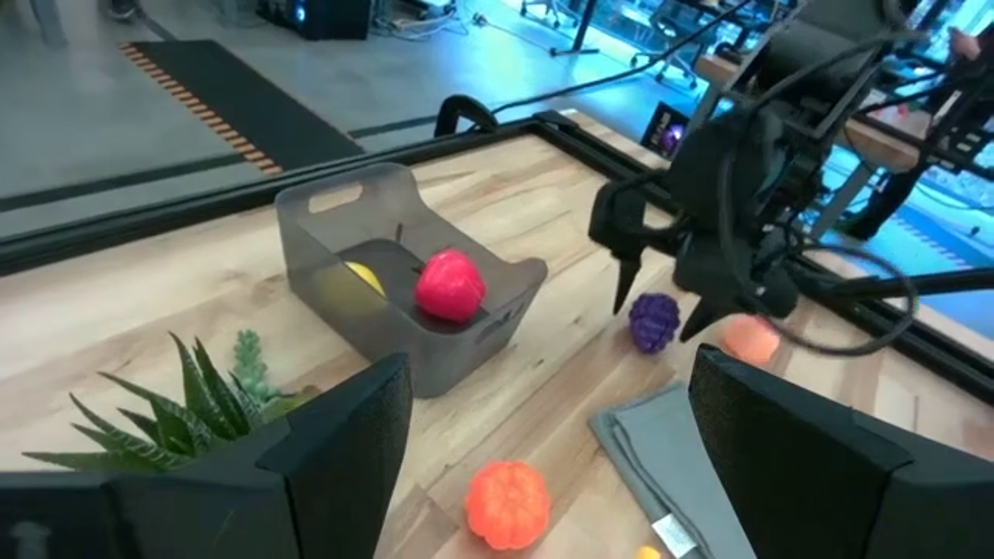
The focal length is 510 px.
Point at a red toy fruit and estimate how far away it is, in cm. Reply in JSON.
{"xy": [508, 503], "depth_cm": 29.8}
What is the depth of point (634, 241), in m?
0.434
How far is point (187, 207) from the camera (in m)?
0.451
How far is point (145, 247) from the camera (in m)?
0.422
